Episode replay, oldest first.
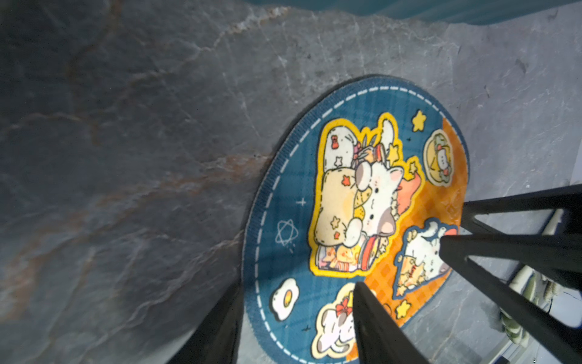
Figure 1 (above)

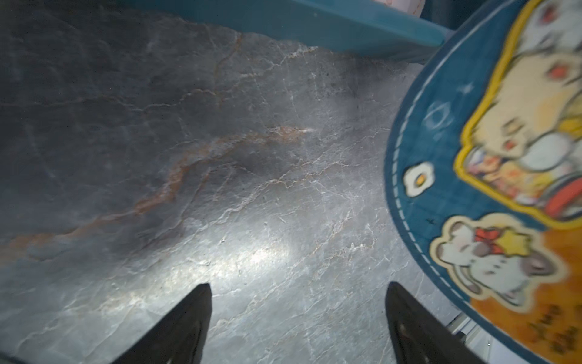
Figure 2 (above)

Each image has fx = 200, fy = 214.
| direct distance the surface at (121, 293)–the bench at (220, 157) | 8.5 cm |
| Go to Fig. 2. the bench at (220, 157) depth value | 12.5 cm |
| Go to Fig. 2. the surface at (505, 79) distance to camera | 7.8 cm |
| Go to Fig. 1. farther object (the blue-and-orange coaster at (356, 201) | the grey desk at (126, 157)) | the blue-and-orange coaster |
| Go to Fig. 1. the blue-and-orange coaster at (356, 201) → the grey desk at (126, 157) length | 10.5 cm |
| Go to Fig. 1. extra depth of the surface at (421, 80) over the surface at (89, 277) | 5.6 cm |
